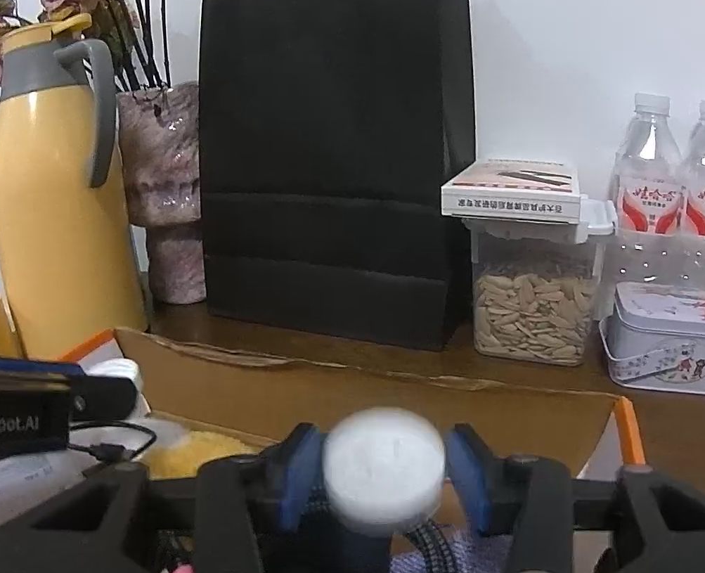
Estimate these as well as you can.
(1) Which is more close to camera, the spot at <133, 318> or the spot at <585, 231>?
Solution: The spot at <585, 231> is in front.
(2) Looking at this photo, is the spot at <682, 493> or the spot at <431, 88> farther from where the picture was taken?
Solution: The spot at <431, 88> lies farther out.
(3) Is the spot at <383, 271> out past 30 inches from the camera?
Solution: No
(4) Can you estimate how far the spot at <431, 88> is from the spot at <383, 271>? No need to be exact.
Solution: Looks like 6 inches.
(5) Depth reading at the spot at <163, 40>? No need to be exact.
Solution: Its depth is about 21 inches.
